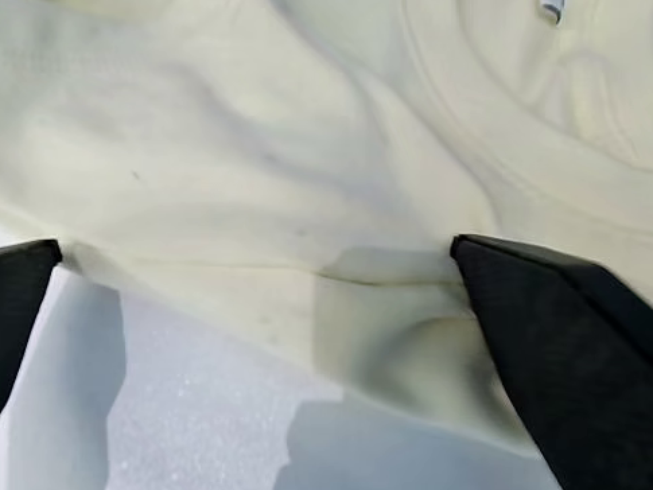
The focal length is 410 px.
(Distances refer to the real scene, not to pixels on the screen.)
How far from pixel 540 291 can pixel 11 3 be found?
14.2 cm

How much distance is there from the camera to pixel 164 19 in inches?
4.80

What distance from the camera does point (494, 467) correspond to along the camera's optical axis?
8.9cm

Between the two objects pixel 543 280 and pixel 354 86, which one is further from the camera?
pixel 354 86

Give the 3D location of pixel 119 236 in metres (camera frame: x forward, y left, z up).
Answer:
(0.090, 0.048, 0.002)

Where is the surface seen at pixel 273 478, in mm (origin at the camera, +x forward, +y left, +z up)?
(94, 12, -54)

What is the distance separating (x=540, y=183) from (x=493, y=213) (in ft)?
0.057

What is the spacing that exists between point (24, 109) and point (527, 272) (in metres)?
0.120

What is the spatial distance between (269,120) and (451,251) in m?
0.057

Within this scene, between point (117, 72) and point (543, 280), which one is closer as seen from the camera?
point (543, 280)

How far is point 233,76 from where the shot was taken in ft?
0.373

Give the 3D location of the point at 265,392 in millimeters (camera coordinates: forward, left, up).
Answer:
(86, 13, -31)

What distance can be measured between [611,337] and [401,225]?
48mm

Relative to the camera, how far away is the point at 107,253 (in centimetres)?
8.9

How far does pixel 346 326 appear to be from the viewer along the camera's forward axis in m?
0.088

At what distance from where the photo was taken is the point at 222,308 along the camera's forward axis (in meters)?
0.089

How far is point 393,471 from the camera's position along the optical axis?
0.287 ft

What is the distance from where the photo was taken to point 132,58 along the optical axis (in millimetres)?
113

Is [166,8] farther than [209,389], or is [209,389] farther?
[166,8]

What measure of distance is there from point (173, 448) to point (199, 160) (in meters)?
0.069

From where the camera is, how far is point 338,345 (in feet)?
0.287
